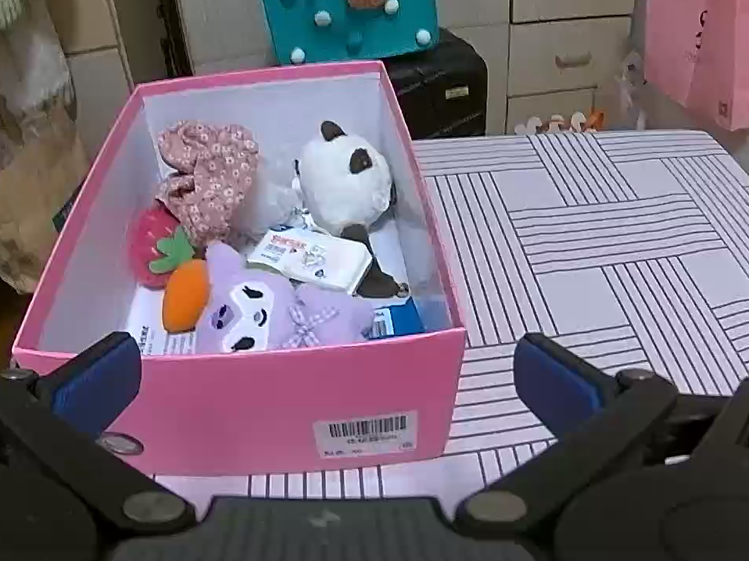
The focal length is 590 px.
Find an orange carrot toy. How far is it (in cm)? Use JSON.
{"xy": [186, 298], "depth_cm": 35.8}
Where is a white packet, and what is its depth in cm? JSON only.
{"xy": [311, 259], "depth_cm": 38.6}
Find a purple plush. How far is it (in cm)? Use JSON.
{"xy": [252, 310], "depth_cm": 31.0}
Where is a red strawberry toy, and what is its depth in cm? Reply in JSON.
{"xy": [151, 248], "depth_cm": 39.5}
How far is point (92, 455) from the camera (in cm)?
7.0
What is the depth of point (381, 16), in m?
0.948
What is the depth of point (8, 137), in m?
1.076
